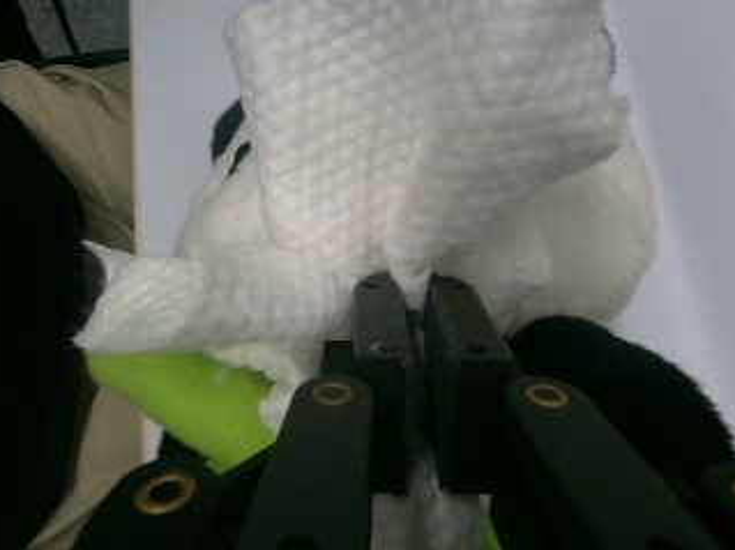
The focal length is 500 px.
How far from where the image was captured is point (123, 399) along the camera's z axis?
1.015 ft

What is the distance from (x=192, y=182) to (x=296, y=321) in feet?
0.495

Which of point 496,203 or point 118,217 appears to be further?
point 118,217

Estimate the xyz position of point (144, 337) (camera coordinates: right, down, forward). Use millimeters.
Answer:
(-40, 11, 88)

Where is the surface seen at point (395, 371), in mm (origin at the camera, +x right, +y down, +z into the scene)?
(4, 15, 76)

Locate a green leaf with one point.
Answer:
(176, 403)

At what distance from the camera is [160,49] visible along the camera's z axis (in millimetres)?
241

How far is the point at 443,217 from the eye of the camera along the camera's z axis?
0.315 feet

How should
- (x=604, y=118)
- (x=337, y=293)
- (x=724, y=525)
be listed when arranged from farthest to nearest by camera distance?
(x=337, y=293) > (x=604, y=118) > (x=724, y=525)

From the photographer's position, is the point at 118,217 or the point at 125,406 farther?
the point at 118,217

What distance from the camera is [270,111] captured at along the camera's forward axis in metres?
0.099

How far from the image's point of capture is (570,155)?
9.0cm

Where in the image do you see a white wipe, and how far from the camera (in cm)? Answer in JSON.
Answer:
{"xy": [425, 136], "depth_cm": 9.3}

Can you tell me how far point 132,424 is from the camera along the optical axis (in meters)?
0.309

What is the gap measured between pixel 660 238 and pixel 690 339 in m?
0.044

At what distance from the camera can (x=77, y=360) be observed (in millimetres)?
304

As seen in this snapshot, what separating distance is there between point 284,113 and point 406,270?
0.134 ft

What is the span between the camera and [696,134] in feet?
0.759

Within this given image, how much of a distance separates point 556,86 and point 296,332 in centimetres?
6.3
